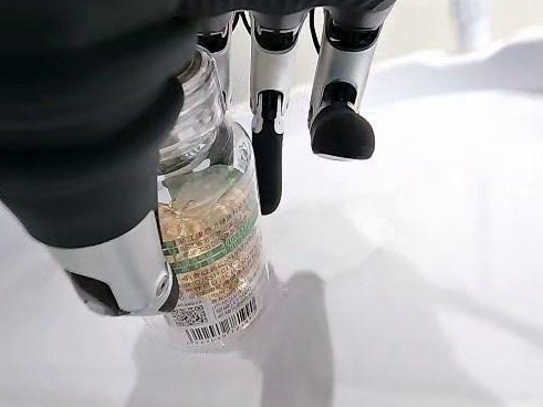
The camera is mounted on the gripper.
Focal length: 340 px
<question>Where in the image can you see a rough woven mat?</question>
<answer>I can't find the rough woven mat in this picture.</answer>
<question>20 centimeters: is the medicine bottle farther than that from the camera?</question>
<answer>no</answer>
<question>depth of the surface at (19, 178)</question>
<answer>5.1 centimeters or so.</answer>
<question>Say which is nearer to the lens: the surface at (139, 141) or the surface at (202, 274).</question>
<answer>The surface at (139, 141), I think.</answer>
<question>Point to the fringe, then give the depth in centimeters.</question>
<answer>There isn't a fringe in this view.</answer>
